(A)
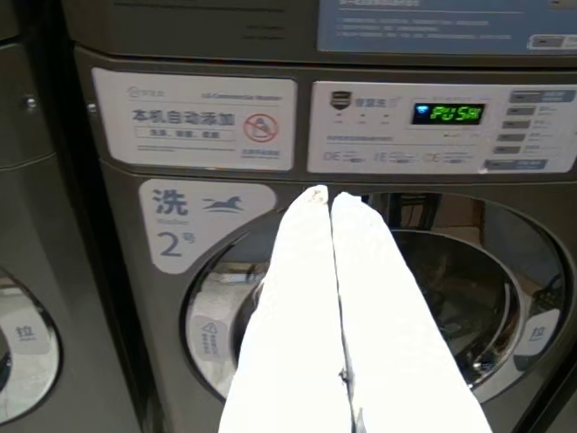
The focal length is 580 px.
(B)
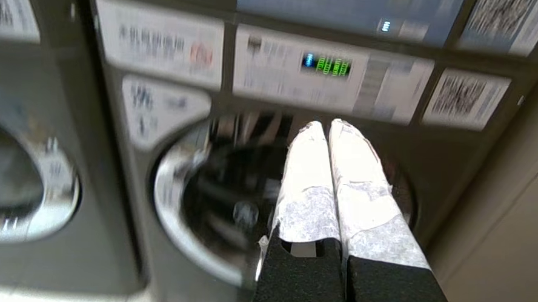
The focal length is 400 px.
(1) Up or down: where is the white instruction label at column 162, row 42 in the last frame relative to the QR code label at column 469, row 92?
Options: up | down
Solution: up
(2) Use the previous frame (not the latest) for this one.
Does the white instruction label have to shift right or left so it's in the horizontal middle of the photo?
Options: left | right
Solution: right
